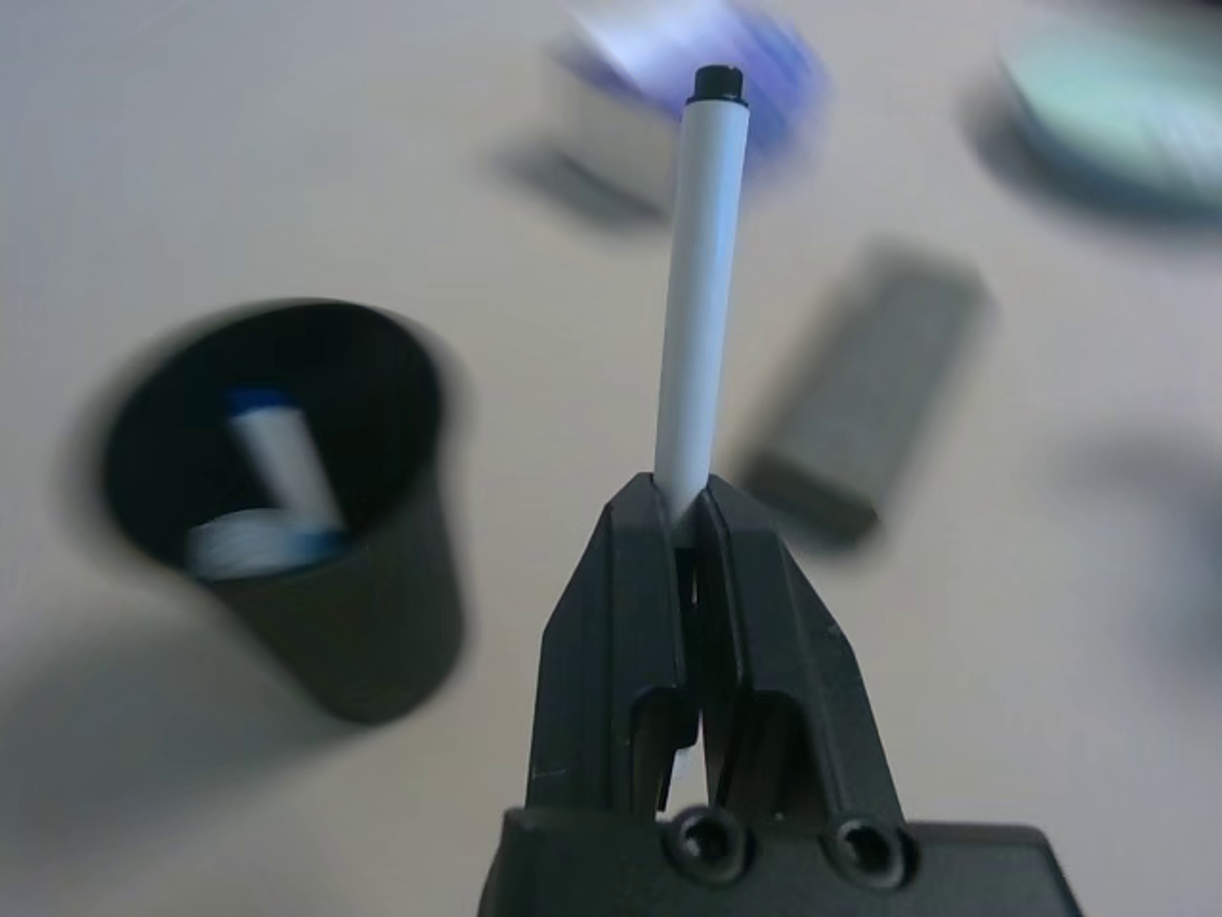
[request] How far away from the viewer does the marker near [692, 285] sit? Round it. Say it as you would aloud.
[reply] eleven centimetres
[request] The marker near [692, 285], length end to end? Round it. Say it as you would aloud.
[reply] seven centimetres
